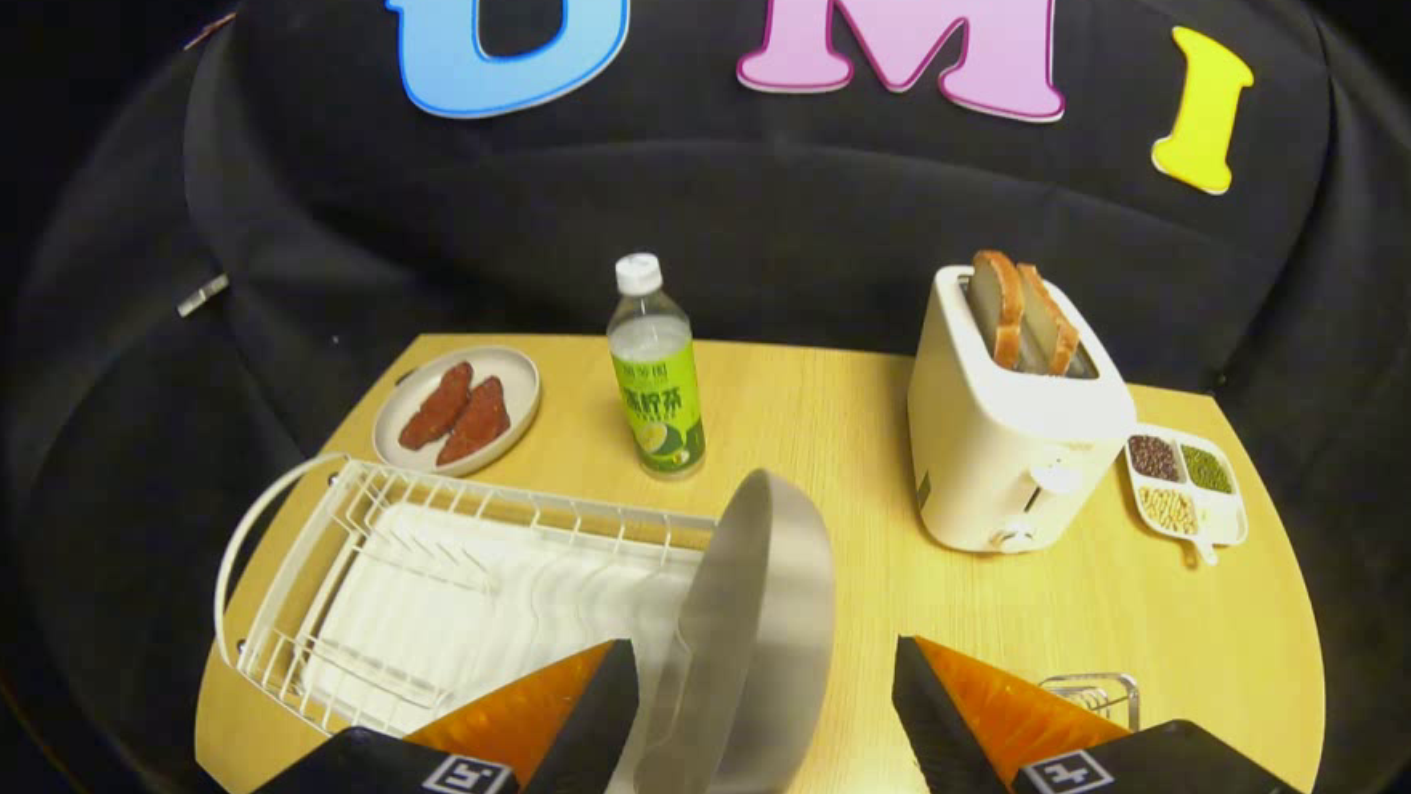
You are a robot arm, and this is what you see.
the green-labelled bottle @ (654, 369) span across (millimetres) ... 57
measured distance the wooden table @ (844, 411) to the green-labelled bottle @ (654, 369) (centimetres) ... 21.8
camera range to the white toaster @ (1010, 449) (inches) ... 11.7
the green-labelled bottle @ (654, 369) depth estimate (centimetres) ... 35.2
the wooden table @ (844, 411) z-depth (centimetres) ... 50.9
